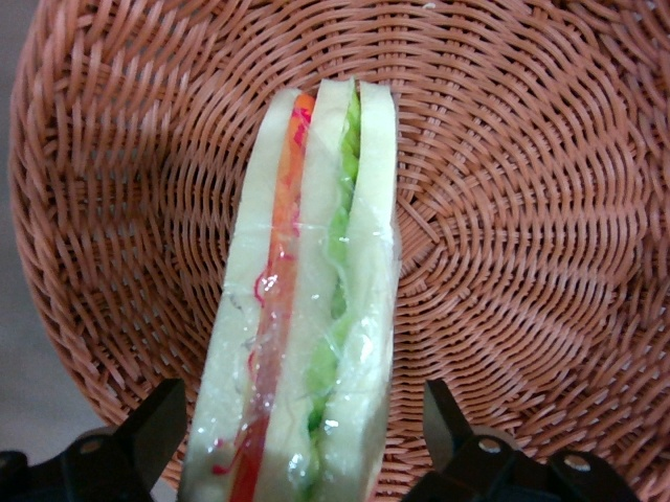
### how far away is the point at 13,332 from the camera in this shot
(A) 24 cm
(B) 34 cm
(A)

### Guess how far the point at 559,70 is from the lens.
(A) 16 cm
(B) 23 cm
(A)

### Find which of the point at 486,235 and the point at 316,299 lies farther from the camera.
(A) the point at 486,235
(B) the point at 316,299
(A)

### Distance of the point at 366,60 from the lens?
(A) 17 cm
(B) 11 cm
(A)

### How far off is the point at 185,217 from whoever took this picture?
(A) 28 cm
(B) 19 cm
(B)

